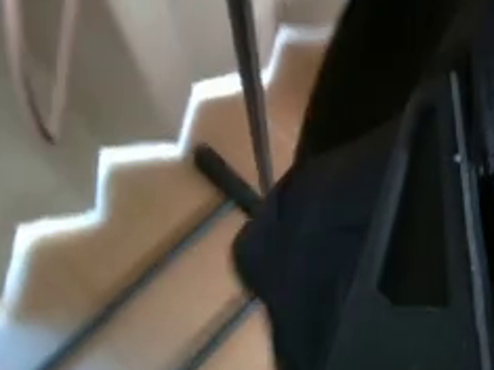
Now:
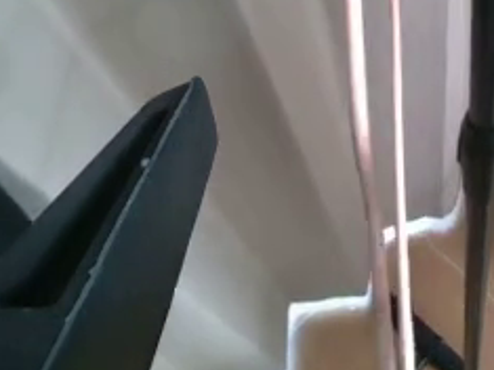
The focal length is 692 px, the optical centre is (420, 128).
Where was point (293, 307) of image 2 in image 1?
[104, 152]
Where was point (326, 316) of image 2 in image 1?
[139, 164]
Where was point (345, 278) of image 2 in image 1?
[155, 122]
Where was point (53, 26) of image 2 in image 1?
out of view
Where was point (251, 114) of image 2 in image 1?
out of view
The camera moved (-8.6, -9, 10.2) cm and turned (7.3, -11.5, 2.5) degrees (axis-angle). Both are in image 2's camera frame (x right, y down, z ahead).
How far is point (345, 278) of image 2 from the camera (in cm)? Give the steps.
Match in image 1: (155, 122)
Lens distortion: small
Without the rotation = (155, 122) rotated by (-7.3, 11.5, -2.5) degrees = (305, 217)
Disparity in y = 217 − 278 = -61 px
Pixels from centre = 217 − 128 = 89 px
Depth = (focal length × move down − pixels from centre × move ahead) / disparity = (692 × (-9) − 89 × 10.2) / (-61) = (-6228 − 907.8) / (-61) = -7135.8 / (-61) = 117.0 cm
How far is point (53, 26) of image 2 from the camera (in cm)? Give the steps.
Match in image 1: out of view, so can't triangulate
Estimated depth ≈ 52.5 cm
